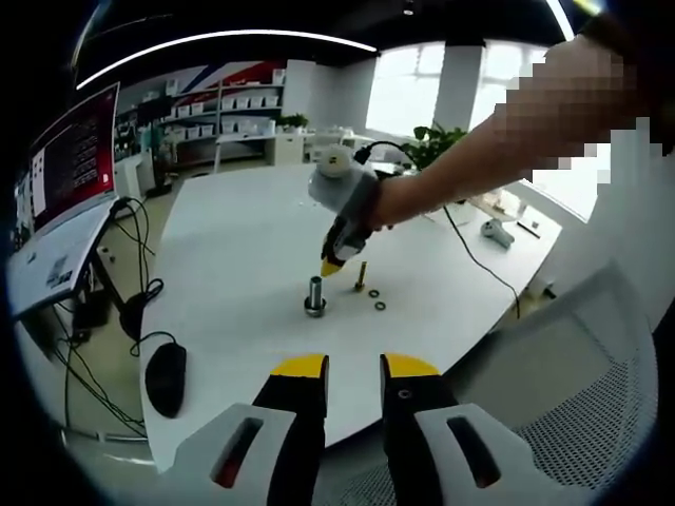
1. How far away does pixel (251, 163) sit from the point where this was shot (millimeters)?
3939 mm.
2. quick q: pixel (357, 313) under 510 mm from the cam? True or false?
True.
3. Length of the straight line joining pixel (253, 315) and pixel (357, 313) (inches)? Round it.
7 in.
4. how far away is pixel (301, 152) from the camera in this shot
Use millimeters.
2897 mm.
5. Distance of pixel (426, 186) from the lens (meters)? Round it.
0.24 m.
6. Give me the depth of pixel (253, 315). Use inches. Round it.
13 in.
